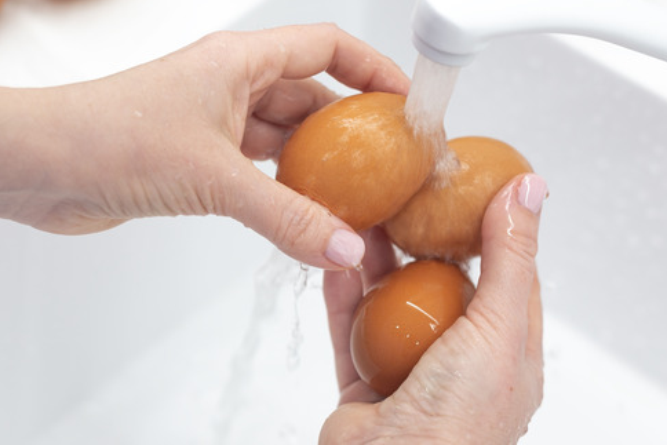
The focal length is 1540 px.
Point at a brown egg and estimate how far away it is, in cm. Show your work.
Pixel: (357, 159)
Edges: (279, 164), (432, 153)
Size in the image = √((432 − 279)² + (164 − 153)²) = 153 px
True size ≈ 5.6 cm
Distance from the camera = focal length × true size ÷ size in the image = 1540 × 5.6 ÷ 153 = 56.4 cm
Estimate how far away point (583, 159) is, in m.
0.75
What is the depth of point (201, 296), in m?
0.81
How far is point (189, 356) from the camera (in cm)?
79.6
